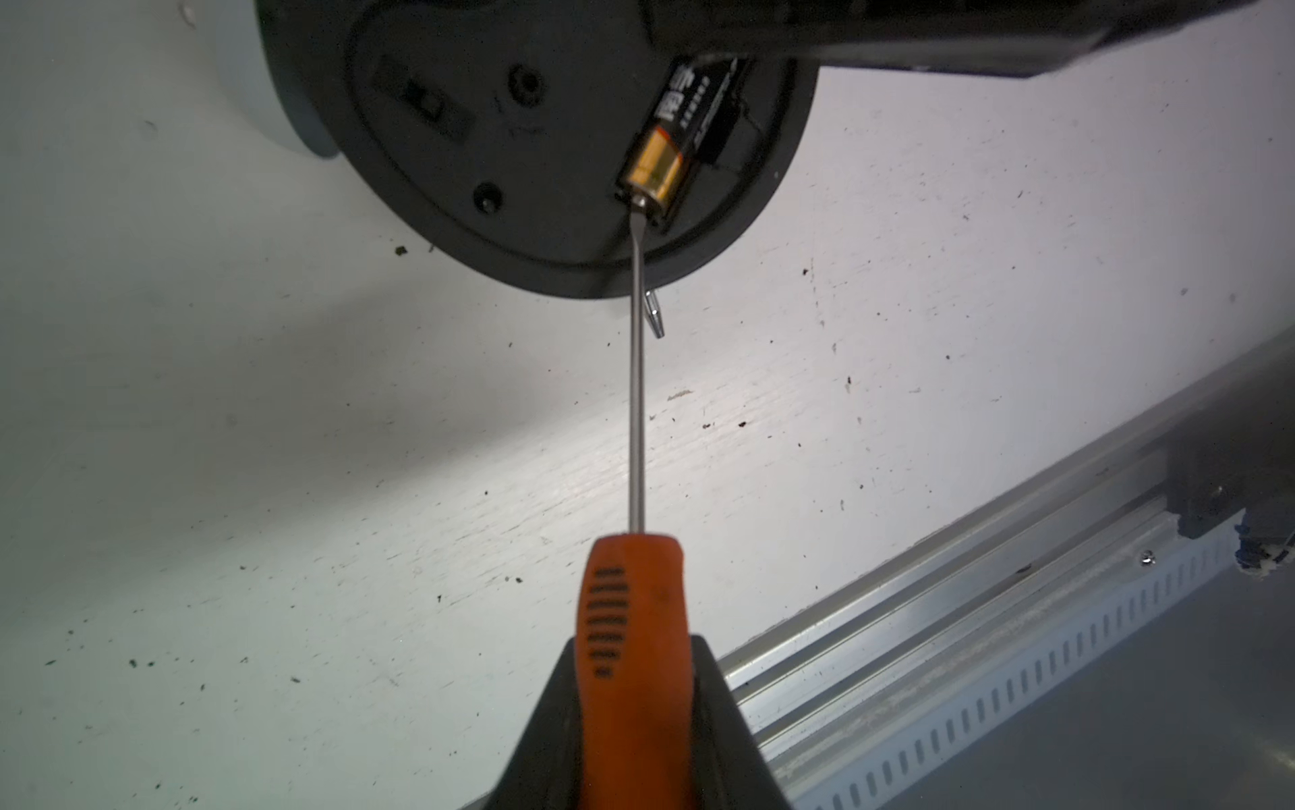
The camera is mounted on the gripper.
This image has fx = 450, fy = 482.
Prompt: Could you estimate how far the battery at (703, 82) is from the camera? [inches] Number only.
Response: 4.1

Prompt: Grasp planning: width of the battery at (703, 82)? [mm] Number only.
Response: 13

